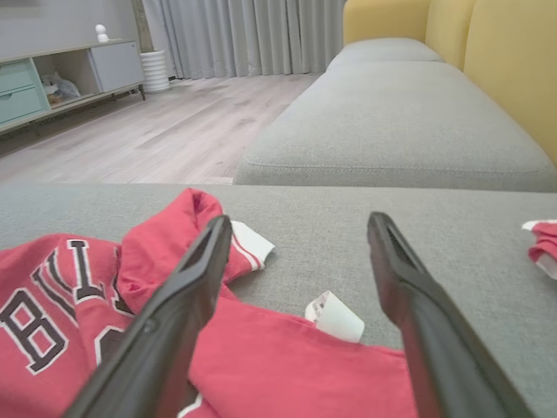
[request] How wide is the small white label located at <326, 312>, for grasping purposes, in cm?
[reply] 1.9 centimetres
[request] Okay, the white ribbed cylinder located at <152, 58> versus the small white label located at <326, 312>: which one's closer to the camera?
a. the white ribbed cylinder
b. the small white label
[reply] b.
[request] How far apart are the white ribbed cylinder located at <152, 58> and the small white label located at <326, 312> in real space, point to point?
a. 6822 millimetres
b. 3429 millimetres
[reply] b.
